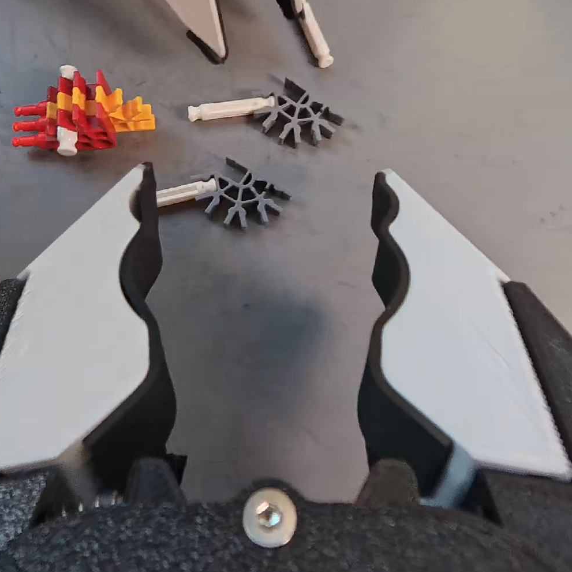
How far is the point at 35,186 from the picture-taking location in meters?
0.165

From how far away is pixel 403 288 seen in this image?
93mm

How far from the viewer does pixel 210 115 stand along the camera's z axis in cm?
16.9

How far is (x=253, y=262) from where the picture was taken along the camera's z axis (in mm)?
169

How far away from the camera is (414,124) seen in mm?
181

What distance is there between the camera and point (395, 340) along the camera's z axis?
0.267ft

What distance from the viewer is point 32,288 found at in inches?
3.46

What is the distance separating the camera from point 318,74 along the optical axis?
180 millimetres

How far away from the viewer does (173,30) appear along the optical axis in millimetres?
177

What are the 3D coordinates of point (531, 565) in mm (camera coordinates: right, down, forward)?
(25, 28, 54)
